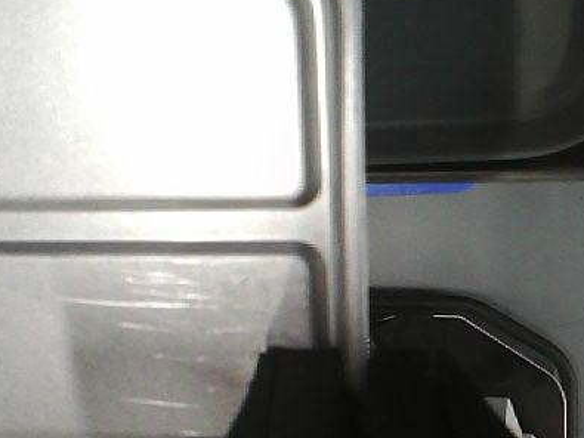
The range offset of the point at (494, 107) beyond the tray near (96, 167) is 10 cm.
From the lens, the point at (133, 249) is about 13 cm away.
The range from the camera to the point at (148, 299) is 14 cm.
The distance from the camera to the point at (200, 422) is 14 cm.
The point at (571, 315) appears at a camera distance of 90 cm.
